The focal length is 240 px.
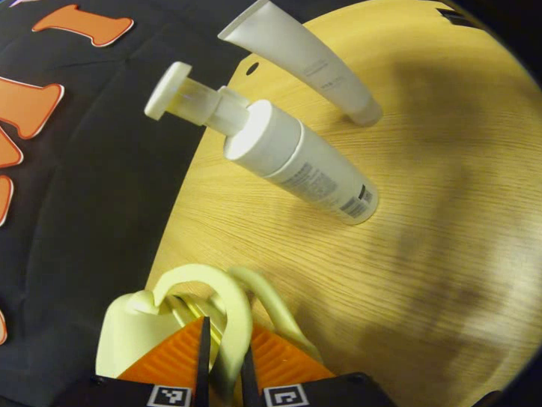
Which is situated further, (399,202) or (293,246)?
(293,246)

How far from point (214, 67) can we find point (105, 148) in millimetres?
467

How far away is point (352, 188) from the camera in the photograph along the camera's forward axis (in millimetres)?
186

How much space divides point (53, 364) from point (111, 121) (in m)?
0.83

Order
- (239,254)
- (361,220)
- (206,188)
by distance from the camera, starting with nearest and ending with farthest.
(361,220), (239,254), (206,188)

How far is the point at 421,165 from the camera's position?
19.7cm

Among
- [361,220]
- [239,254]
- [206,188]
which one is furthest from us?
[206,188]

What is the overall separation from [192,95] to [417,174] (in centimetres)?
20.3

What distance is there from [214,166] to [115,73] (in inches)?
16.14

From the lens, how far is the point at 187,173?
624 millimetres

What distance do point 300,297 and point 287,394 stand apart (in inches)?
7.45

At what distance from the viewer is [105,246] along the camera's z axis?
18.90 inches

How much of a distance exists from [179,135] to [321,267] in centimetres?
56.6

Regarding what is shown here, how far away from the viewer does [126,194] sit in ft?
1.71

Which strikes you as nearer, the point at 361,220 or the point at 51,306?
the point at 361,220

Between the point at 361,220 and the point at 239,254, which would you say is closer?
the point at 361,220

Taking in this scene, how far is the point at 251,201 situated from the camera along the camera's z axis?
1.261 ft

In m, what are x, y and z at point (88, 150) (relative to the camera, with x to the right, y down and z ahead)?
(-0.418, -0.158, 0.435)

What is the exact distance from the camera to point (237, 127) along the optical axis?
5.11 inches

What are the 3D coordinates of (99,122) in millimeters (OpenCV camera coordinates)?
(-399, -241, 445)

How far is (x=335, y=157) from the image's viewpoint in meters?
0.17

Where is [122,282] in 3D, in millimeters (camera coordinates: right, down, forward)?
(-391, 240, 517)

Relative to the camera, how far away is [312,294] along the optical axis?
0.761ft
